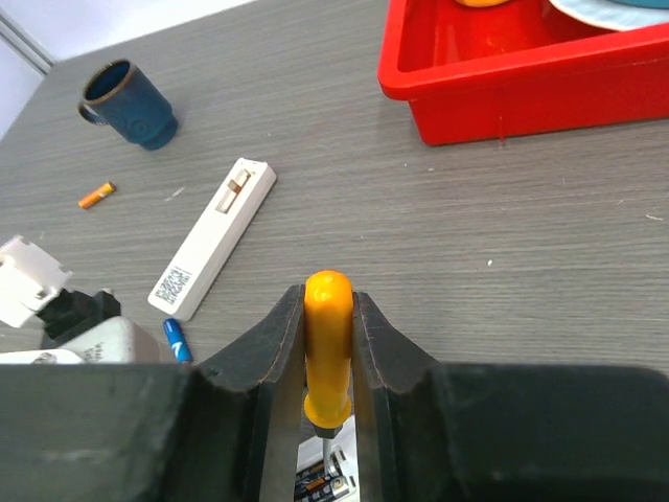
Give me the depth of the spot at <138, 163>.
465 mm
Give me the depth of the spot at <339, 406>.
148 mm
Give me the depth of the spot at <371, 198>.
320 mm
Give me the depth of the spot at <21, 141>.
610 mm
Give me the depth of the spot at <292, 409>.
84 mm
